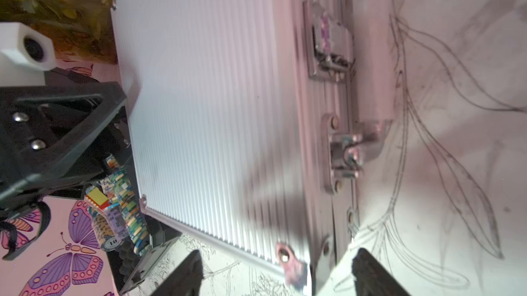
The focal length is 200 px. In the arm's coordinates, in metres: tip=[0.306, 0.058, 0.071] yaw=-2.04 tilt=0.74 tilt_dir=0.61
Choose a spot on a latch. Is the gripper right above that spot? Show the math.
Latch: pixel (330, 45)
Going straight down, the gripper lands at: (278, 261)
Offset right in the picture ≈ 0.015 m
Offset up in the picture ≈ 0.090 m
Picture right, in the arm's axes = (cos(yaw), sin(yaw)) = (cos(-2.04), sin(-2.04)) = (-0.452, -0.892)
Picture up, in the arm's axes = (-sin(yaw), cos(yaw)) = (0.892, -0.452)
Move = offset right × picture right + offset up × picture up = 0.015 × (-0.452, -0.892) + 0.090 × (0.892, -0.452) = (0.074, -0.054) m
Target = tip + move = (0.306, 0.058) + (0.074, -0.054) = (0.380, 0.004) m
Length of the move = √(0.074² + (-0.054)²) = 0.092 m
Lined up (within 0.02 m)? 0.092 ≥ 0.02, so no
